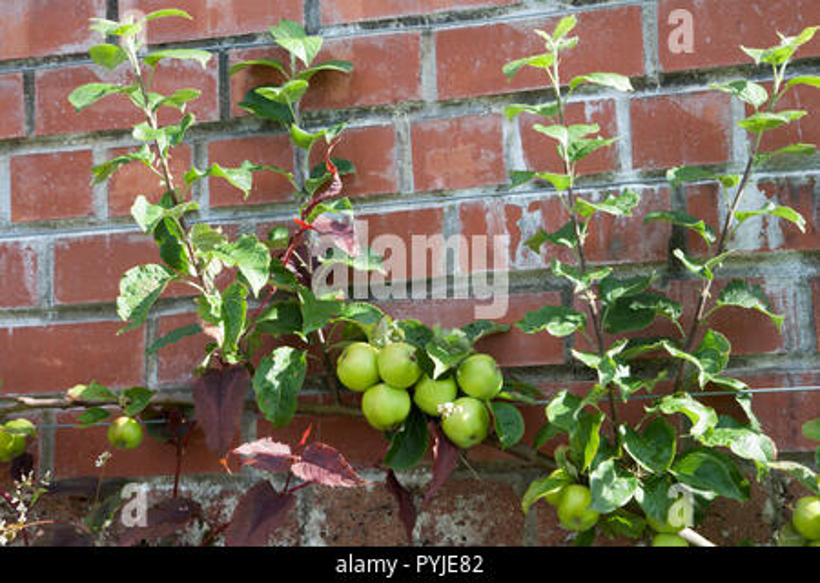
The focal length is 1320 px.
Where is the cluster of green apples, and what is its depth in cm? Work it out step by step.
Position in the image: (421, 390)
Endpoints: (336, 368), (485, 405)
Size in the image = sqrt((485 - 336)^2 + (405 - 368)^2) = 154 px
Real size ≈ 15.0 cm
Depth = focal length * real size / size in the image = 1320 * 15.0 / 154 = 128.6 cm
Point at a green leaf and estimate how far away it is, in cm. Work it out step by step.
Position in the image: (279, 383)
Endpoints: (274, 425), (288, 347)
Size in the image = sqrt((288 - 274)^2 + (425 - 347)^2) = 79 px
Real size ≈ 7.8 cm
Depth = focal length * real size / size in the image = 1320 * 7.8 / 79 = 130.3 cm
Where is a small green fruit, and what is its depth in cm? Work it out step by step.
Position in the image: (385, 407)
Endpoints: (361, 410), (410, 401)
Size in the image = sqrt((410 - 361)^2 + (410 - 401)^2) = 50 px
Real size ≈ 4.9 cm
Depth = focal length * real size / size in the image = 1320 * 4.9 / 50 = 129.4 cm
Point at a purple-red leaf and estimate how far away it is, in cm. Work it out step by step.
Position in the image: (221, 405)
Endpoints: (215, 452), (225, 368)
Size in the image = sqrt((225 - 215)^2 + (452 - 368)^2) = 85 px
Real size ≈ 8.3 cm
Depth = focal length * real size / size in the image = 1320 * 8.3 / 85 = 128.9 cm
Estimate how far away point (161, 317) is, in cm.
147.8
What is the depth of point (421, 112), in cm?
145.1
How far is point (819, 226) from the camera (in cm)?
136.7
